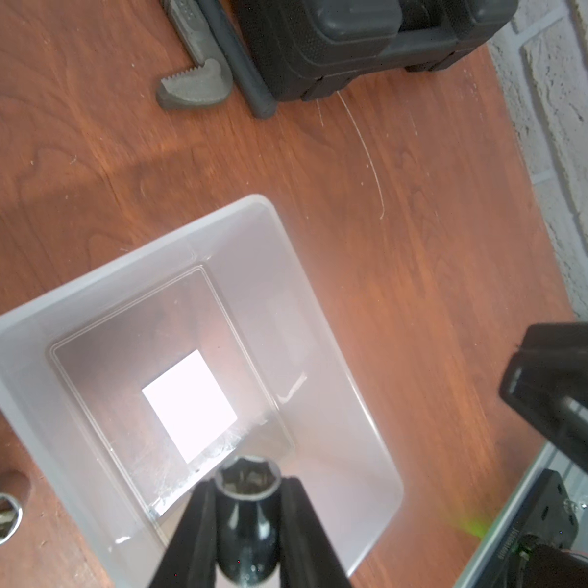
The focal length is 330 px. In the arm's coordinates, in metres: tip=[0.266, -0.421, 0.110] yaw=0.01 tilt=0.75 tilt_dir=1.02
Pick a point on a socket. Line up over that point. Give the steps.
Socket: pixel (247, 513)
Spot straight below the gripper: (250, 488)
Offset right in the image ≈ -0.008 m
Offset up in the image ≈ 0.000 m
Image right, in the arm's axes = (cos(yaw), sin(yaw)) = (cos(0.01), sin(0.01)) = (1.000, 0.010)
Image up, in the arm's axes = (-sin(yaw), cos(yaw)) = (-0.010, 1.000)
Move = offset right × image right + offset up × image up = -0.008 × (1.000, 0.010) + 0.000 × (-0.010, 1.000) = (-0.008, 0.000) m
New position = tip + move = (0.266, -0.421) + (-0.008, 0.000) = (0.258, -0.421) m
Distance to move = √((-0.008)² + 0.000²) = 0.008 m
Lined up before the move (within 0.02 m)? 0.008 < 0.02, so yes
